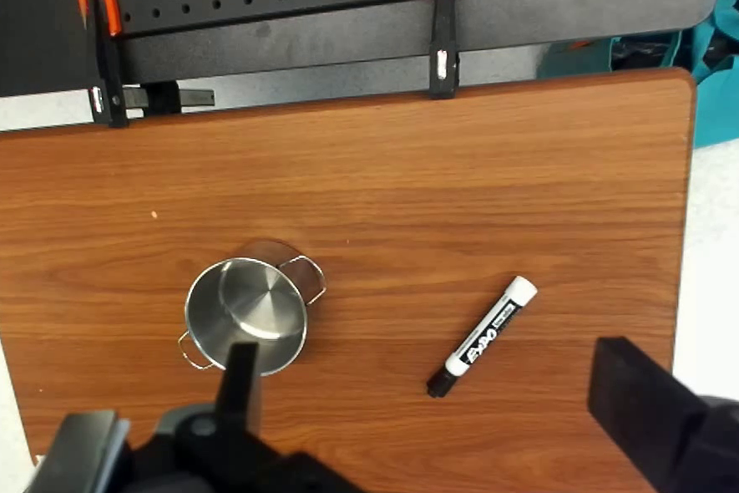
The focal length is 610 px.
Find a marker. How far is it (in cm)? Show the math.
Position in the image: (520, 292)
Edge pixels: (429, 393), (529, 281)
Span in pixels = sqrt((529 - 429)**2 + (393 - 281)**2) = 150 px
Actual span ~ 12.5 cm
Depth = focal length * actual span / span in pixels = 610 * 12.5 / 150 = 50.8 cm
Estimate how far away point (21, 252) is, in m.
0.562
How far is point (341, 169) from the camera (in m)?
0.477
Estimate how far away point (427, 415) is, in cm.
52.8
